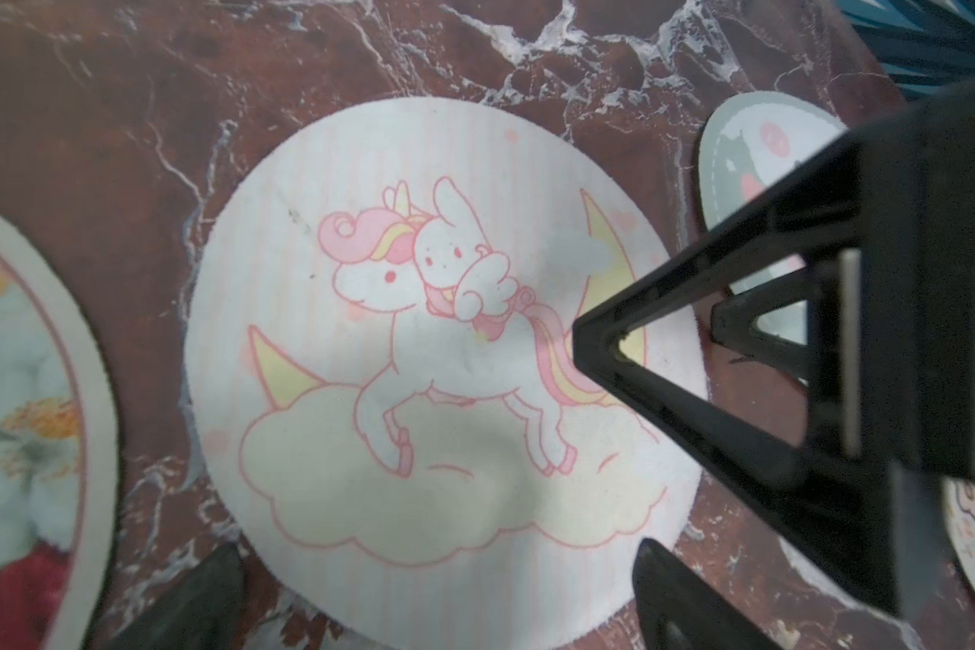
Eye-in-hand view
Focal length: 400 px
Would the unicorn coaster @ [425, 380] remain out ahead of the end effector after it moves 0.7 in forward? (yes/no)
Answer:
Yes.
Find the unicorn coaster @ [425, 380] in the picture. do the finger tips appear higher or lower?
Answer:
Lower.
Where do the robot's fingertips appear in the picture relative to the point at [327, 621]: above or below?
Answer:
Above.
